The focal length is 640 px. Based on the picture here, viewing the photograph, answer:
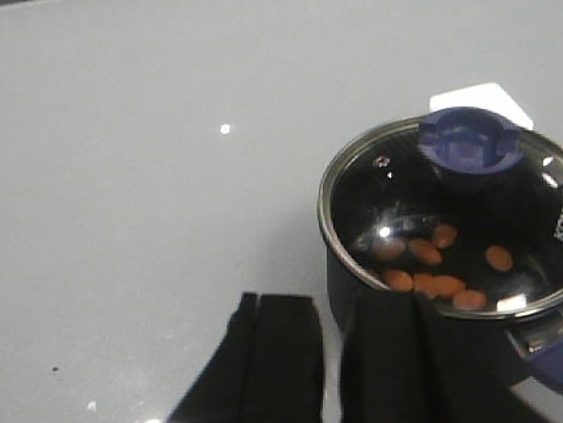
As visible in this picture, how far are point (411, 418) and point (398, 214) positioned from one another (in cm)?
38.6

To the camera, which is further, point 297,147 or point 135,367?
point 297,147

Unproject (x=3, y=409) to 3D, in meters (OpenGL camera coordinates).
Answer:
(-0.169, -0.120, -0.414)

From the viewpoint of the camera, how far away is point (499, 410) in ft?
0.265

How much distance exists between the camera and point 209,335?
1.445 feet

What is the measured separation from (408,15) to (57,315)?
1.671 ft

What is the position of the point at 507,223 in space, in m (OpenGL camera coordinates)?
(0.156, -0.009, -0.437)

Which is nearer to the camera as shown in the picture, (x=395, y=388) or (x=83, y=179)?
(x=395, y=388)

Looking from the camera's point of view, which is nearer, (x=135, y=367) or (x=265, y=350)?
(x=265, y=350)

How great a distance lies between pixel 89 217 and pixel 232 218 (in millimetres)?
115

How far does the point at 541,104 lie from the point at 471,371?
22.54 inches

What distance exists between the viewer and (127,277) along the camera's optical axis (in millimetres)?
483

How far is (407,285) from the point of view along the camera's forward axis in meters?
0.435

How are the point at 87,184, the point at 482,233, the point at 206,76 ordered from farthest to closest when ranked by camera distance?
1. the point at 206,76
2. the point at 87,184
3. the point at 482,233

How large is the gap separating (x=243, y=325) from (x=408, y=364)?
2.7 centimetres

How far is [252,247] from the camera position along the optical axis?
0.493 metres

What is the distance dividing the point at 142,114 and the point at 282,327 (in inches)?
21.62

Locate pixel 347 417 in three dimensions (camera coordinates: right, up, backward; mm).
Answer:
(10, -30, -97)

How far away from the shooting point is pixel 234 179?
551 mm

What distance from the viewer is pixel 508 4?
2.436 feet

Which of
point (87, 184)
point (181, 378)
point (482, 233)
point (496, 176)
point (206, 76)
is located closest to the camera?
point (496, 176)

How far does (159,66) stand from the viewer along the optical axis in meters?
0.687

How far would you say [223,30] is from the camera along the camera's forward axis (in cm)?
73.4
